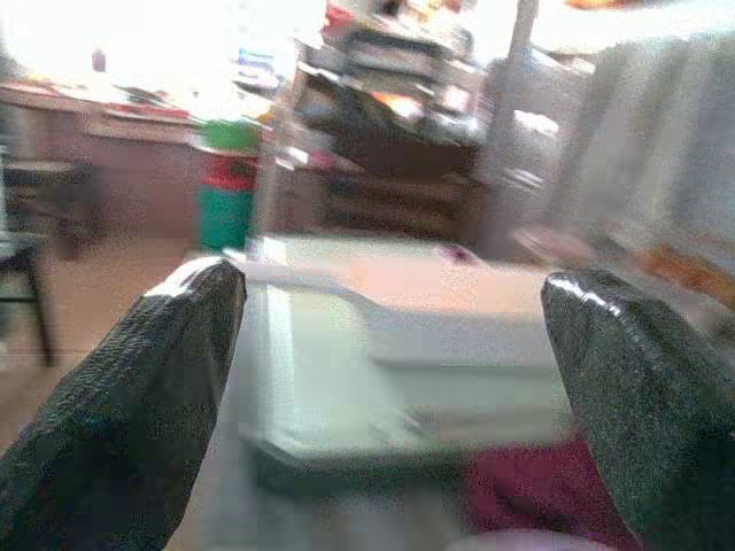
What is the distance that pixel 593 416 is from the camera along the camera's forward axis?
0.267 feet

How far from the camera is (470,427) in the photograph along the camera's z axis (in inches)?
11.24

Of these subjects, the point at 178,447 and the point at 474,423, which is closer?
the point at 178,447

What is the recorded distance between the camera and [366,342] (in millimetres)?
341

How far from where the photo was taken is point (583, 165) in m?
0.92

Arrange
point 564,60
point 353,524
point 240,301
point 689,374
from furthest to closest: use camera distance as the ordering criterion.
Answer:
1. point 564,60
2. point 353,524
3. point 240,301
4. point 689,374

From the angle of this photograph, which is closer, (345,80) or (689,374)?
(689,374)

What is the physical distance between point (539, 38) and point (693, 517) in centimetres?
122.1

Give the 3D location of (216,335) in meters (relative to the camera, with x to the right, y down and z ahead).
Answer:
(-0.027, 0.012, 0.085)

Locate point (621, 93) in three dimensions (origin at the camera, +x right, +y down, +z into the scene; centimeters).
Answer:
(46.1, -31.9, 84.5)

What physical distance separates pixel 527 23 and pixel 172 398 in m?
1.33

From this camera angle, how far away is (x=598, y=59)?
896mm

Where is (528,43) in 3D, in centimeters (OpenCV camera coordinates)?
(39.8, -55.9, 115.0)

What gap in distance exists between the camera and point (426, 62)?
1.22 meters

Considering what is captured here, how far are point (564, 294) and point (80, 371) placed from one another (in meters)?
0.08

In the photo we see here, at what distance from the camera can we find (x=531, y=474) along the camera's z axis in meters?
0.25

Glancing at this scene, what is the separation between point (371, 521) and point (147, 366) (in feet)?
0.72

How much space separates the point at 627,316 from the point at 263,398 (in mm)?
254

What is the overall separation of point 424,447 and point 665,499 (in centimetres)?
21.3

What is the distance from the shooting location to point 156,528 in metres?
0.07

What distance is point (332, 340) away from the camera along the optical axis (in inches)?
14.22

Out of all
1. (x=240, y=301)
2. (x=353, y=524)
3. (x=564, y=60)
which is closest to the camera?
(x=240, y=301)

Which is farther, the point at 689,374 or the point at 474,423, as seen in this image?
the point at 474,423
